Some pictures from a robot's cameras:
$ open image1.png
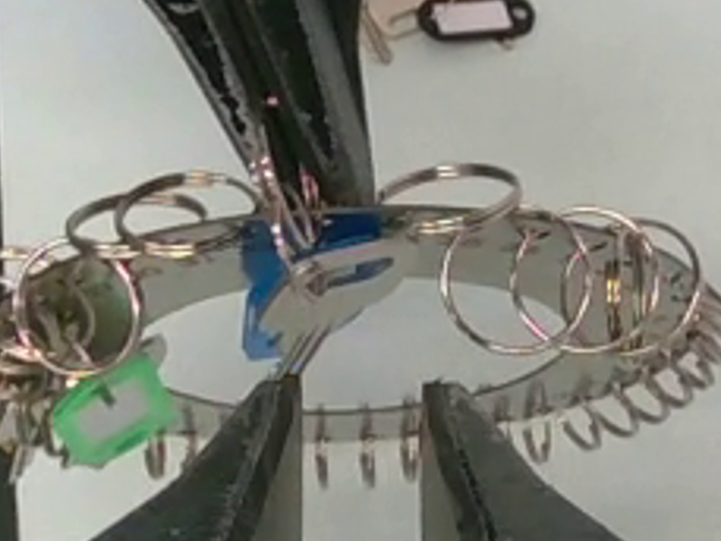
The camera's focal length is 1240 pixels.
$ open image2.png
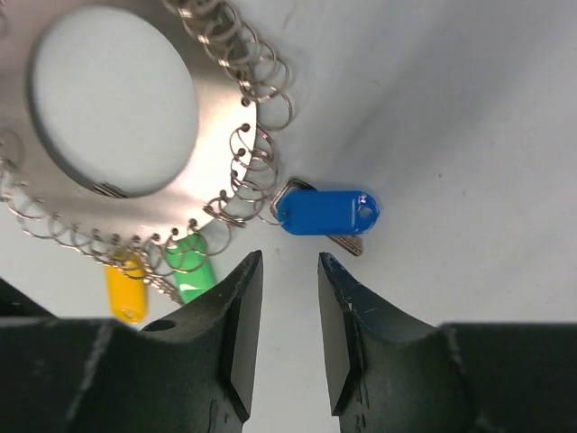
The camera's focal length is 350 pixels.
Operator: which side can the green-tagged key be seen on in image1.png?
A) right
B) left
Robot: B
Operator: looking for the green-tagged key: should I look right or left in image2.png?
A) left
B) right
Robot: A
